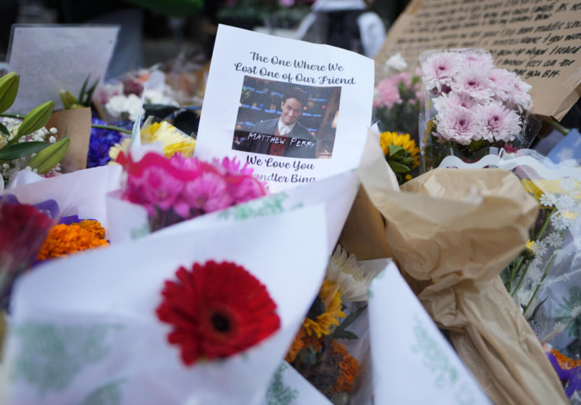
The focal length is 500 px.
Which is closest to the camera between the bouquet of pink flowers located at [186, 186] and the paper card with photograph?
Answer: bouquet of pink flowers
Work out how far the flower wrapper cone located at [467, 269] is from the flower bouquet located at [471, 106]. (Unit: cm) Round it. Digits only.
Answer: 30
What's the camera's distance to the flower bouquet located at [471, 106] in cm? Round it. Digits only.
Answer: 76
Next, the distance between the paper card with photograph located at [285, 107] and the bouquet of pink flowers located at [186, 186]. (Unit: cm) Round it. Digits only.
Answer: 22
